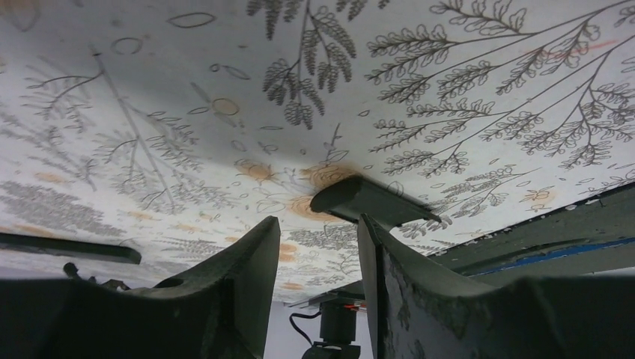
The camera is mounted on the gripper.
Input: Depth of the surface at (11, 224) minus depth of the surface at (213, 120)?
Output: 18.1 centimetres
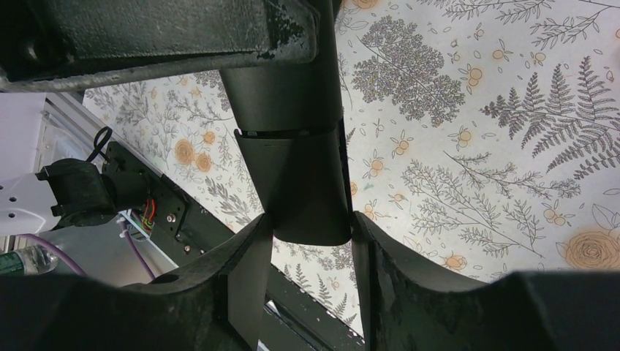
Input: Depth of the surface at (123, 116) minus depth of the surface at (418, 197)?
Output: 18.7 centimetres
